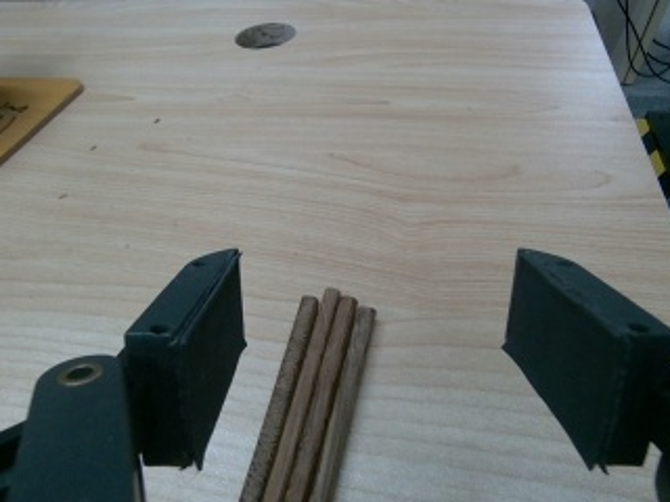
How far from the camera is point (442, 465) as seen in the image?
0.138m

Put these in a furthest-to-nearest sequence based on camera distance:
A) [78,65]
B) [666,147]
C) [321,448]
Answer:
[666,147] → [78,65] → [321,448]

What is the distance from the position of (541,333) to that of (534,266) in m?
0.013

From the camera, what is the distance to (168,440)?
0.071 meters

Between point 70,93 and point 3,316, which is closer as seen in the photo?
point 3,316

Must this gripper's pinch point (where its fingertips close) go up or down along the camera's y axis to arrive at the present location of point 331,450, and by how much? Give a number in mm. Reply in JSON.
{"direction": "down", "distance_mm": 52}

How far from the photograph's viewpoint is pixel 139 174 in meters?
0.253

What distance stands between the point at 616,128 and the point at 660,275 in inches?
4.04

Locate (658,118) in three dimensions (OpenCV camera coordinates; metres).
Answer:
(0.836, -0.344, 1.160)

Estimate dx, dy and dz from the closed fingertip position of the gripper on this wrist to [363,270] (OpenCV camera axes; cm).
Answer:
(0.3, 0.0, 8.0)

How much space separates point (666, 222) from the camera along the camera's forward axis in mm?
196

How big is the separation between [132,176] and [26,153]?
8.3 cm

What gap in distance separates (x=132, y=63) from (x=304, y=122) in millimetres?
173

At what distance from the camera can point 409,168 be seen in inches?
9.28

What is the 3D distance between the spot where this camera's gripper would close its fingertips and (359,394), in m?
0.059

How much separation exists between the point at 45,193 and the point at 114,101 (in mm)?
97

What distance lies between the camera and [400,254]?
0.197 metres

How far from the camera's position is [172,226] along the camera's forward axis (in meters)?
0.221

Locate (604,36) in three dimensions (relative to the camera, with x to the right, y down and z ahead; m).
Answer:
(0.878, -0.700, 1.465)

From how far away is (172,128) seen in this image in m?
0.282

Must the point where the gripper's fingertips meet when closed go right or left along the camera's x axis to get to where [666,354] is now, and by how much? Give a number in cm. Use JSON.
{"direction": "right", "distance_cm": 3.9}

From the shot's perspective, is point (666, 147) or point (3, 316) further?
point (666, 147)

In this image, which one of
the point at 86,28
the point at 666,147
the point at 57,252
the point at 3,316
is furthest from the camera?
the point at 666,147

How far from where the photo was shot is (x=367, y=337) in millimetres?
164

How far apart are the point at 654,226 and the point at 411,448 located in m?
0.145

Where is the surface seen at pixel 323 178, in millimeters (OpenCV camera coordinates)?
(-6, -37, 236)

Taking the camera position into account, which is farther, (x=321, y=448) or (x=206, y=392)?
(x=321, y=448)
